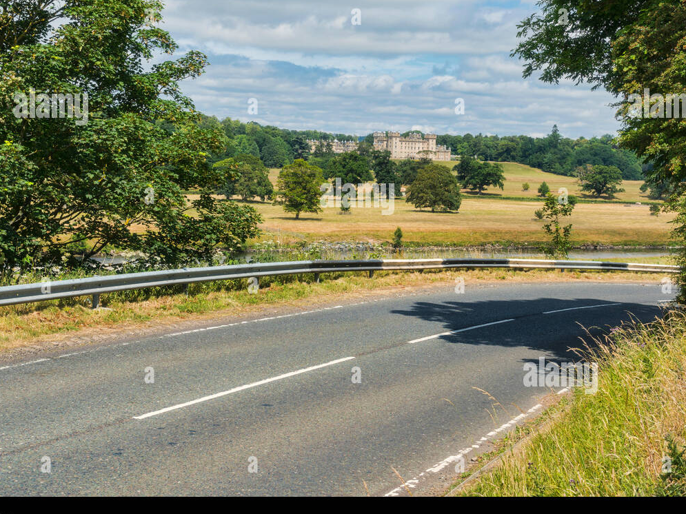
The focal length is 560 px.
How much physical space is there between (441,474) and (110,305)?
28.1 ft

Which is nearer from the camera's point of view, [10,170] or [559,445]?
[559,445]

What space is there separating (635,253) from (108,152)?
2575 inches

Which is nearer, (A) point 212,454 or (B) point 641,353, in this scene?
(A) point 212,454

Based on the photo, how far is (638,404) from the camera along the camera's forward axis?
5355mm

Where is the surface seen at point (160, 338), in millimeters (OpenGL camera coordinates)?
(-3204, -1431, -10114)

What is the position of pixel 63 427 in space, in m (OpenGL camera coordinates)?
(-2.91, -1.77, -6.04)

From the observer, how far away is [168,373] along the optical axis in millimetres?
8126

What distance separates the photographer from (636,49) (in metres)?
10.1

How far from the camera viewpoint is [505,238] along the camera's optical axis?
68.8 metres

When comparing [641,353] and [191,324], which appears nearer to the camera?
[641,353]

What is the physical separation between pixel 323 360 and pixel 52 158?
10270 mm

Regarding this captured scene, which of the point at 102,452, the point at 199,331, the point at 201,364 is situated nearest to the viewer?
the point at 102,452

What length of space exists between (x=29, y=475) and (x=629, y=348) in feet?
23.8

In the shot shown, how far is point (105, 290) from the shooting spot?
11.2m

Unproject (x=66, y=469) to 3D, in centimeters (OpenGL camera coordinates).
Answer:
(-240, -185, -508)

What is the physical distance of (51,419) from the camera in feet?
20.5

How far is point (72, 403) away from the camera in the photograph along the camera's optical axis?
6754mm

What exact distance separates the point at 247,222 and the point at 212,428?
12178 millimetres

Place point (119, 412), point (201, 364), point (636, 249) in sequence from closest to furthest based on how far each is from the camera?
1. point (119, 412)
2. point (201, 364)
3. point (636, 249)

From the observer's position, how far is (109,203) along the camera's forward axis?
46.0 feet

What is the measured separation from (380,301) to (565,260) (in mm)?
14408

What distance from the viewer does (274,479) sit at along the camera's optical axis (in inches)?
198
